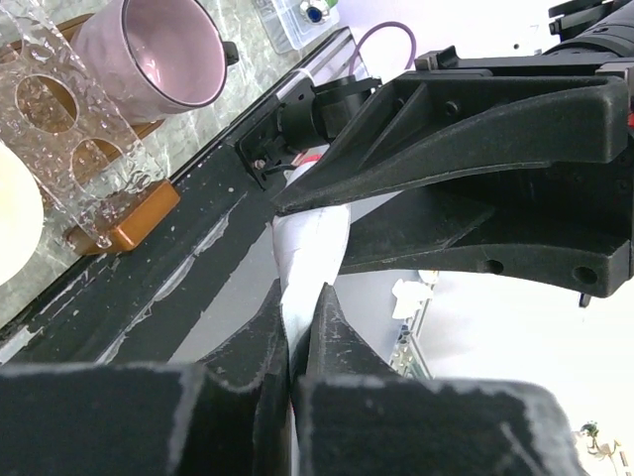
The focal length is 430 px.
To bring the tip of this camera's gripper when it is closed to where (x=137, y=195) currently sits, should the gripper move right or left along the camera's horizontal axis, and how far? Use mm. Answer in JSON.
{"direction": "left", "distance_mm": 125}

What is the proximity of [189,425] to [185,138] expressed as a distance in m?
0.449

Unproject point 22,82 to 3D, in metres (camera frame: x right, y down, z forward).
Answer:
(-0.173, -0.091, 0.253)

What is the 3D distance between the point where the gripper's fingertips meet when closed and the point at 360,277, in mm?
570

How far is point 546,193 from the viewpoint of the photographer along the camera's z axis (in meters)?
0.156

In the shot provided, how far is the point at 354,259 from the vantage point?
0.179m

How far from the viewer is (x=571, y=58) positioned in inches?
5.71

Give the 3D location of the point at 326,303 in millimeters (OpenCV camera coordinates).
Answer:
(3, 18, 116)

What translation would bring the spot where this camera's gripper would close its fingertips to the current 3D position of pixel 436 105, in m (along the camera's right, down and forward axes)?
(0.051, -0.072, 0.022)

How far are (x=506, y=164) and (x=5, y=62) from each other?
274 mm

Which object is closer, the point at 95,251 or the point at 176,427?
the point at 176,427

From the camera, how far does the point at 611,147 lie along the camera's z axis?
119mm

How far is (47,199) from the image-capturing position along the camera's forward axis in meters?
0.269

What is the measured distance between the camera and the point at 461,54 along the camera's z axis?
699 mm

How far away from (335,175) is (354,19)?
671mm

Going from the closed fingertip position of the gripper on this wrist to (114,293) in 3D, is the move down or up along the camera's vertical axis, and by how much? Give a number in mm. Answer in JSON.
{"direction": "down", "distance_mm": 29}

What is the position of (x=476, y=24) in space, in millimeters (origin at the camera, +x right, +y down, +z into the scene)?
(250, -333, 658)

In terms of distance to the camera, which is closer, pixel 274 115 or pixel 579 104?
pixel 579 104

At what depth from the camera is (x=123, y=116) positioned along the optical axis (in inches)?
13.07

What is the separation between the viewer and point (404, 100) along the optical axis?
7.25 inches

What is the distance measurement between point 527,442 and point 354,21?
811mm

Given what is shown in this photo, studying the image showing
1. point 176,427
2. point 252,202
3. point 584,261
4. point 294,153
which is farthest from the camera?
point 294,153

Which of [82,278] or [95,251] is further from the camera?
[82,278]

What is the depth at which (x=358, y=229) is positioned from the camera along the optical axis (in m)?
0.193

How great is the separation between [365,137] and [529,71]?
6.7 cm

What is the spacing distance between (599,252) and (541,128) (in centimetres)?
4.8

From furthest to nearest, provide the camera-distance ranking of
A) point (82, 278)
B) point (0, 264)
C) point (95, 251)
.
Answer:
point (82, 278) → point (95, 251) → point (0, 264)
